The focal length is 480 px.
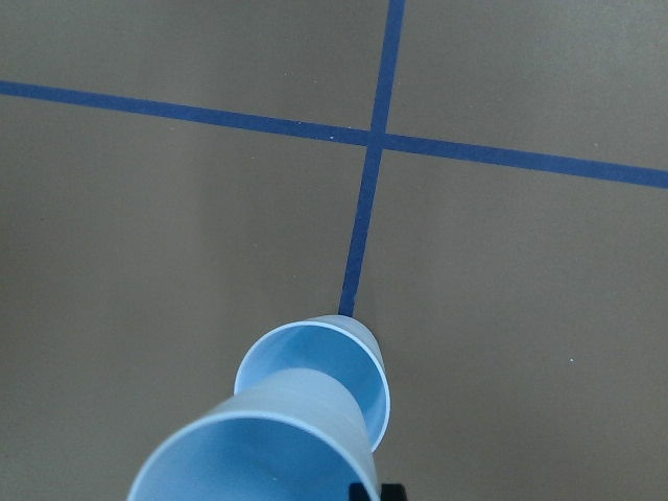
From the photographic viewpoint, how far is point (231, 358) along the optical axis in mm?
330

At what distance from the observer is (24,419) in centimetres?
36.1

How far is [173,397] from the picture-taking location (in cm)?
33.8

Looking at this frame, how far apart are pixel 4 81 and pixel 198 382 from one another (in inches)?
10.52

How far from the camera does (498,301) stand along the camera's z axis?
29.7 centimetres

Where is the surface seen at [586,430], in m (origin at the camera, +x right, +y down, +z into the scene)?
(0.152, 0.109, 0.289)

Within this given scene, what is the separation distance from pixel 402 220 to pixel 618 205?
126 mm

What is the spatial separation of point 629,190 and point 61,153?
380 millimetres

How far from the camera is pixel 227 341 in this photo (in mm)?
330

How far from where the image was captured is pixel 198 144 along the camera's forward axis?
33.0cm

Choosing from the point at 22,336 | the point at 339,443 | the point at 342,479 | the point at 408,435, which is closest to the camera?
the point at 339,443

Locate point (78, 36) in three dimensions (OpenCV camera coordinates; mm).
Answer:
(-184, -154, 346)

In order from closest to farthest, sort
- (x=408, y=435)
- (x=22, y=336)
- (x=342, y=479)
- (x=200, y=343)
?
(x=342, y=479)
(x=408, y=435)
(x=200, y=343)
(x=22, y=336)

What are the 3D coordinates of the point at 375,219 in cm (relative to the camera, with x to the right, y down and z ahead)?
(2.6, -1.9, 30.9)

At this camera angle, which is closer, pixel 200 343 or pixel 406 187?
pixel 406 187

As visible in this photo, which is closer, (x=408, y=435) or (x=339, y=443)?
(x=339, y=443)

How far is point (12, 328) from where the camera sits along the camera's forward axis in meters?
0.361

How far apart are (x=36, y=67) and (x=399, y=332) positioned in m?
0.324

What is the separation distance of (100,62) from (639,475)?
0.443 m

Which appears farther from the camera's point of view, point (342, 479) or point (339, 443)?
point (342, 479)

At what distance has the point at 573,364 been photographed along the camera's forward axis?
0.290m

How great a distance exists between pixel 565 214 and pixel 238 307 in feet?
0.708

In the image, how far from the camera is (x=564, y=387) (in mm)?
291
